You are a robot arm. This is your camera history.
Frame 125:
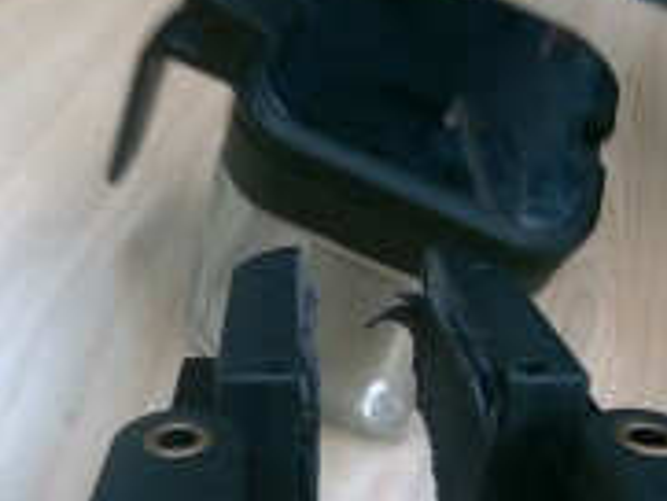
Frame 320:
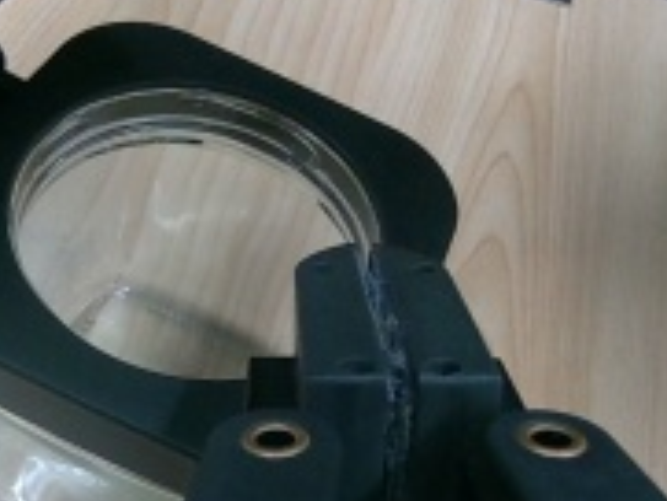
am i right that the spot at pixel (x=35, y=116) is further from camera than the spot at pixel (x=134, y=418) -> Yep
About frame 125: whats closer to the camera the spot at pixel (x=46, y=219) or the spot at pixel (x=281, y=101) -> spot at pixel (x=281, y=101)
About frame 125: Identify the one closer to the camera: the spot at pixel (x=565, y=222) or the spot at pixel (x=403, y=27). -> spot at pixel (x=565, y=222)
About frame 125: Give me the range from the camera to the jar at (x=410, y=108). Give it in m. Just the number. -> 0.158
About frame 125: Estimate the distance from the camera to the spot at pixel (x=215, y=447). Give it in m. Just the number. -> 0.069
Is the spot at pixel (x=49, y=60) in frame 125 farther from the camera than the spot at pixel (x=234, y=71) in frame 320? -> Yep
